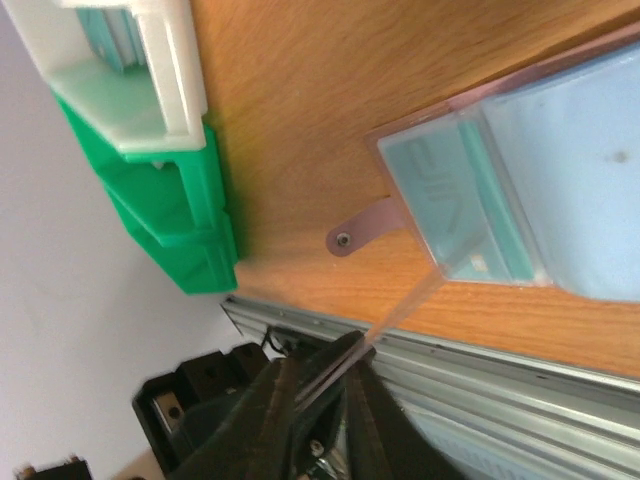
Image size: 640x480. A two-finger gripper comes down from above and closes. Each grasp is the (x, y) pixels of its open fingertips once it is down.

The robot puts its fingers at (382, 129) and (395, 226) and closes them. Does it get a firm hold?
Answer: No

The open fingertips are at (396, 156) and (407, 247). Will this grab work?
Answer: No

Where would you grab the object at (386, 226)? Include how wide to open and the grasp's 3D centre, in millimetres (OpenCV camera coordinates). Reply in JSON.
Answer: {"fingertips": [[353, 193], [386, 249]], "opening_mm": 43, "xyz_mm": [34, -10, 254]}

